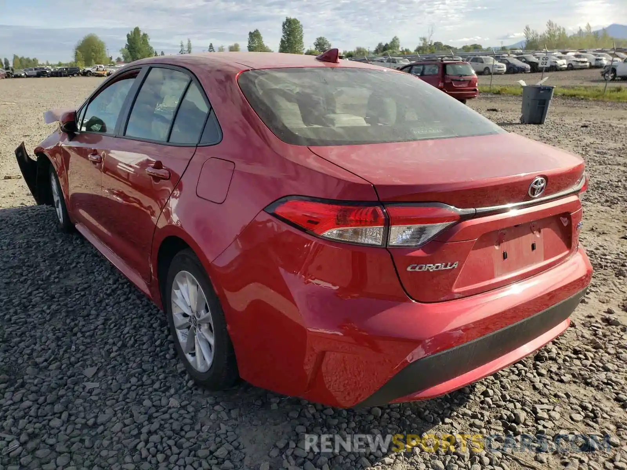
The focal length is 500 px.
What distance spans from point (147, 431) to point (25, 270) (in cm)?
247

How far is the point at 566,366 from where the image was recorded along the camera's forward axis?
9.43 feet

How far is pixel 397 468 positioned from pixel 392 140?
1444mm

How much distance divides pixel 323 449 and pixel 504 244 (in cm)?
120

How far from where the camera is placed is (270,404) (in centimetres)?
252

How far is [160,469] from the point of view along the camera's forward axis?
2.11m

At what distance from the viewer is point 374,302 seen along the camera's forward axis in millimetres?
1809

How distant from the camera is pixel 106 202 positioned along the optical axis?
11.3 ft

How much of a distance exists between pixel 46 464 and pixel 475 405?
6.62 ft

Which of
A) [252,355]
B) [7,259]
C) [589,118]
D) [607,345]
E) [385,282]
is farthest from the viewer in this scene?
[589,118]

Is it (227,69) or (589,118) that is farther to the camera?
(589,118)

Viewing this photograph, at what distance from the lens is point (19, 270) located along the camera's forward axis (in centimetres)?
410

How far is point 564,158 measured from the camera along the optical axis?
7.51ft

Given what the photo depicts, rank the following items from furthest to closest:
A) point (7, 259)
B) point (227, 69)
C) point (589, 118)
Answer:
point (589, 118), point (7, 259), point (227, 69)

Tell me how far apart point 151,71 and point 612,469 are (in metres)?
3.29

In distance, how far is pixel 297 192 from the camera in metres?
1.88

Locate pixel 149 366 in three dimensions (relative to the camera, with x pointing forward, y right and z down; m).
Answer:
(2.85, -0.94, 0.75)

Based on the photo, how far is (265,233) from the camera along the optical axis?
196 centimetres

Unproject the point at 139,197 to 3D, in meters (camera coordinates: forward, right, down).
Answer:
(2.88, -1.00, -0.21)

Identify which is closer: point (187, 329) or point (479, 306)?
point (479, 306)

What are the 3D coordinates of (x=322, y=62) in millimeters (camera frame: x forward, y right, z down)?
(2992, 53, -1036)

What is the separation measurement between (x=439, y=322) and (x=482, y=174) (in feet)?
1.92

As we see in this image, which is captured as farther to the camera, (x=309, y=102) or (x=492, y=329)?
(x=309, y=102)
